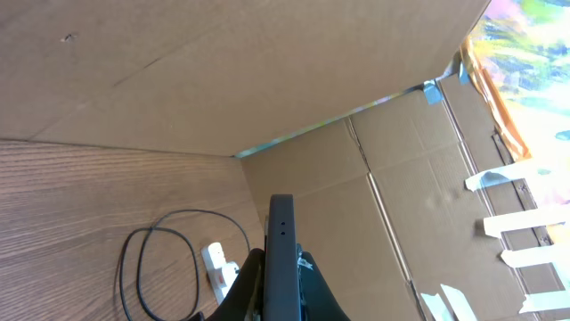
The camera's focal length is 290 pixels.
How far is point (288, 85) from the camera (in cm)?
59.6
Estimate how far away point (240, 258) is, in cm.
87.8
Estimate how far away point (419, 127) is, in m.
0.964
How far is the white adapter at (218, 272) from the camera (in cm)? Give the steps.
Real size: about 7.2 cm
Endpoints: (209, 276), (237, 265)
Size in the image = sqrt((237 - 209)^2 + (276 - 265)^2) = 30 px
Distance = focal length * real size / size in the image = 290 * 7.2 / 30 = 69.6 cm
